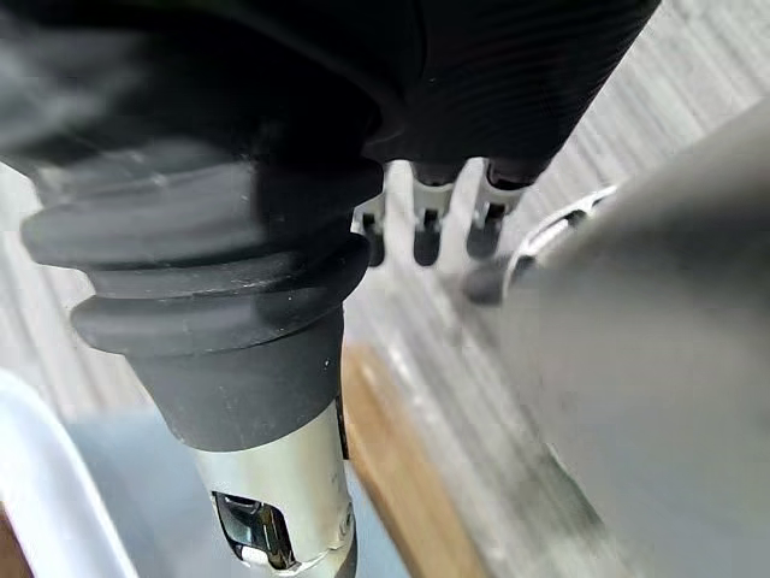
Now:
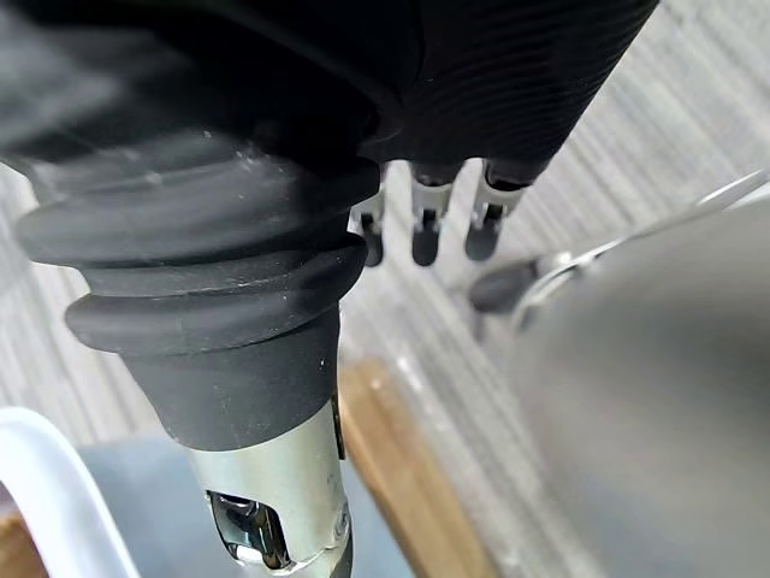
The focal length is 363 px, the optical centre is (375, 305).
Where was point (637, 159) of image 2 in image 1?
[637, 154]
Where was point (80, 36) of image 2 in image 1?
on the gripper
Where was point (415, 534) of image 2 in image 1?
[402, 524]
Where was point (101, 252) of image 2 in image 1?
on the gripper
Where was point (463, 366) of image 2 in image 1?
[456, 356]
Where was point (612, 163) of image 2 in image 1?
[614, 156]
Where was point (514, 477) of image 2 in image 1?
[503, 469]
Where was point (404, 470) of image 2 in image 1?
[393, 459]
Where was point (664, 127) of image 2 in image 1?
[666, 123]
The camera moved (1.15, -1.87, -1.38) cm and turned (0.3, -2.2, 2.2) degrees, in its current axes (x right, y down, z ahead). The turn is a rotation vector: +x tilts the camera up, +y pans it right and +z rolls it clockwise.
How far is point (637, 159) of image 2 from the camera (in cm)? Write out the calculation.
In image 1: (637, 154)
Lens distortion: small
With the camera's turn undone = (637, 154) rotated by (-0.3, 2.2, -2.2) degrees = (652, 141)
Shift in y = 141 − 159 = -18 px
Pixels from centre = 141 − 305 = -164 px
Depth = (focal length × move down − pixels from centre × move ahead) / shift = (363 × (-1.87) − (-164) × (-1.38)) / (-18) = (-678.81 − 226.32) / (-18) = -905.13 / (-18) = 50.3 cm
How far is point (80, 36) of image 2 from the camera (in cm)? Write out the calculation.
In image 1: it moves with the camera, so can't triangulate
Estimated depth ≈ 3.7 cm
